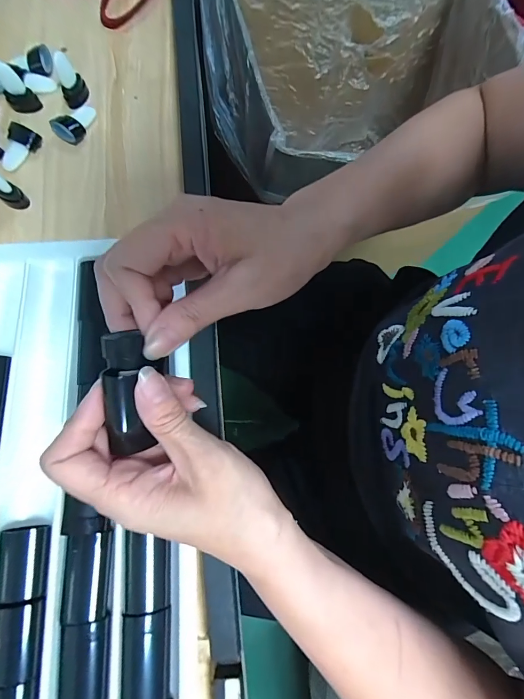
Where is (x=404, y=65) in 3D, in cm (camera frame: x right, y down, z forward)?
(29.7, -59.2, 73.0)

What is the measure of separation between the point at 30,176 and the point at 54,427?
0.267m

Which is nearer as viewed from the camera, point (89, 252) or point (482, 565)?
point (482, 565)

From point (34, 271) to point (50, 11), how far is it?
14.18 inches

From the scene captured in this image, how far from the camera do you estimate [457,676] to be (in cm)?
21.5

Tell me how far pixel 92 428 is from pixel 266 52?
80.4 cm

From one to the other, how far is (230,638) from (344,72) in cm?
89.7

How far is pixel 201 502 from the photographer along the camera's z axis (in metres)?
0.171

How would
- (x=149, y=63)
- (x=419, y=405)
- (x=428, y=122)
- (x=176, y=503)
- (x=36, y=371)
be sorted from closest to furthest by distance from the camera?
(x=176, y=503), (x=419, y=405), (x=428, y=122), (x=36, y=371), (x=149, y=63)

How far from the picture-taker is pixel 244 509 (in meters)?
0.177

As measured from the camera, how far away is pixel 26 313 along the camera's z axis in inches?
12.92

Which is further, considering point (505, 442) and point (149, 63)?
point (149, 63)

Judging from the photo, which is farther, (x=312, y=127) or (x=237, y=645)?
(x=312, y=127)

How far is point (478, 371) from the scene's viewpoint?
0.197 meters

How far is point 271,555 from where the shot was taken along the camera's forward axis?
183 mm

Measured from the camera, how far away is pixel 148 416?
0.183 m

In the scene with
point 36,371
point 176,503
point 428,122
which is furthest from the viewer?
point 36,371

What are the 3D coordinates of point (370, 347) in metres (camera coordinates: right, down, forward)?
(0.102, -0.002, 0.330)

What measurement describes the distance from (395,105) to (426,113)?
2.162ft

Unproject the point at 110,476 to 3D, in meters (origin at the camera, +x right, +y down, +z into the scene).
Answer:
(-0.074, 0.062, 0.172)

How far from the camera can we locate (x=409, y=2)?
631 mm

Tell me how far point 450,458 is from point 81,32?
0.603m

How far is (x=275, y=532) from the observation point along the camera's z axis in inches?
7.18
